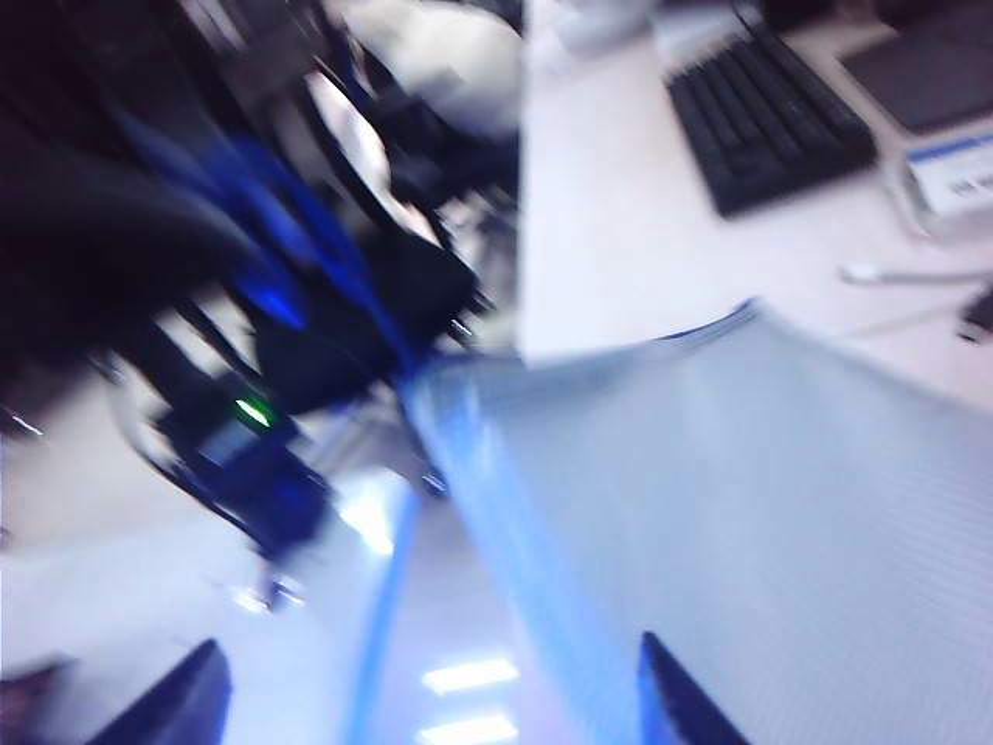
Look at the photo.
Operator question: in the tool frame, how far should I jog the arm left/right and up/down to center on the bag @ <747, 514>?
It's 140 mm right and 197 mm down in the gripper's frame.
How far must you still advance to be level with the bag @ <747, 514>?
239 mm in the pointing direction.
